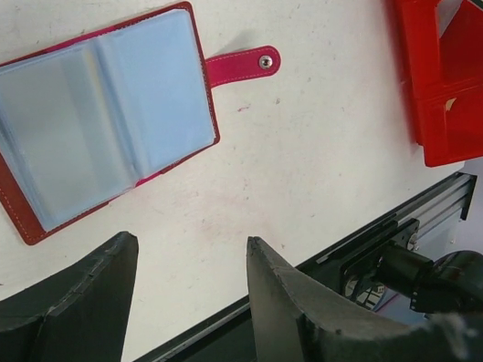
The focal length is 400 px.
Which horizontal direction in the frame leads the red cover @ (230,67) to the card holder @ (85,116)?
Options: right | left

left

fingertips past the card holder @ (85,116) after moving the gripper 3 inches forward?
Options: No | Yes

No

